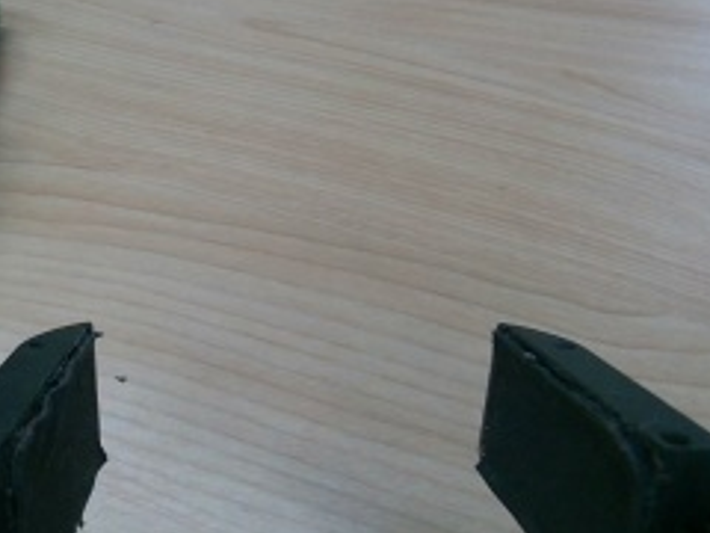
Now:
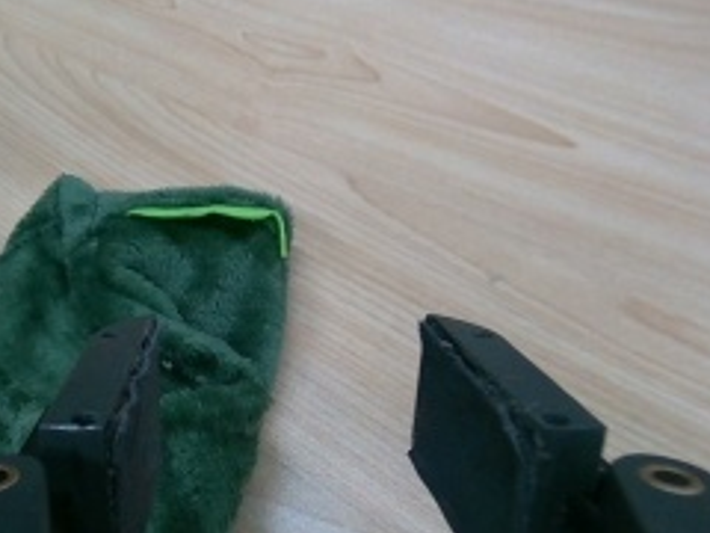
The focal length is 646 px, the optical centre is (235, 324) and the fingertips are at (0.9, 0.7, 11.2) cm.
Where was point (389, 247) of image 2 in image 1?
[80, 18]
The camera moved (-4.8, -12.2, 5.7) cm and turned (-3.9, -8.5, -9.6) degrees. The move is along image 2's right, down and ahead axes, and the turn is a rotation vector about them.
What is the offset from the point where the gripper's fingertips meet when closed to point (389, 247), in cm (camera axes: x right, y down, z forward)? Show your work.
Same point in image 1: (80, 18)
Lens distortion: small
Without the rotation = (80, 18) rotated by (3.9, 8.5, 9.6) degrees = (232, -45)
Shift in y = -45 - 247 = -292 px
Pixels from centre = -45 - 324 = -369 px
Depth = (focal length * move down - pixels from centre * move ahead) / shift = (646 * (-12.2) - (-369) * 5.7) / (-292) = (-7881.2 - (-2103.3)) / (-292) = -5777.9 / (-292) = 19.8 cm
Right of the camera = (x - centre x) * depth / focal length = (389 - 235) * 19.8 / 646 = 4.7 cm
Down from the camera = (y - centre y) * depth / focal length = (247 - 324) * 19.8 / 646 = -2.4 cm
Offset = (right, down, depth) - fingertips = (4.7, -2.4, 19.8) - (0.9, 0.7, 11.2) = (3.8, -3.1, 8.6) cm
Would closing now pinch that exact spot? no
